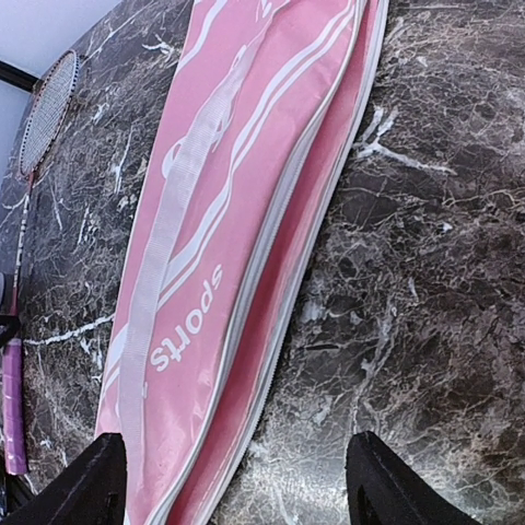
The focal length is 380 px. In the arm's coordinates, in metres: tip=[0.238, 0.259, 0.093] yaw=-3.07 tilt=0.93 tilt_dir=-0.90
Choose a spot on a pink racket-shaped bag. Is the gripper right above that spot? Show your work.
Pink racket-shaped bag: at (265, 66)
Where the gripper would land: (349, 415)
Error right in the image: about -0.019 m
Error up in the image: about 0.189 m
Image right, in the arm's axes = (cos(yaw), sin(yaw)) = (cos(-3.07), sin(-3.07)) = (-0.997, -0.072)
Image up, in the arm's axes = (-sin(yaw), cos(yaw)) = (0.072, -0.997)
Move = error right * image right + error up * image up = -0.019 * (-0.997, -0.072) + 0.189 * (0.072, -0.997) = (0.033, -0.187) m
New position = tip + move = (0.238, 0.259) + (0.033, -0.187) = (0.271, 0.072) m
Distance to move = sqrt(0.033^2 + (-0.187)^2) = 0.190 m
Lined up (within 0.02 m)? 0.190 >= 0.02, so no
